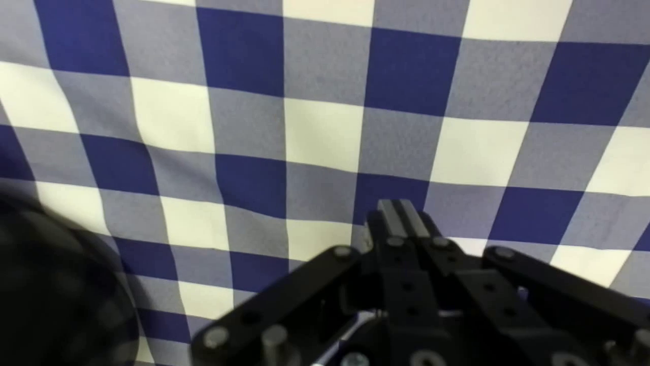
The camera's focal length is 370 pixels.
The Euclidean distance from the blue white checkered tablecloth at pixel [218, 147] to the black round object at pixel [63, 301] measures 0.147 m.
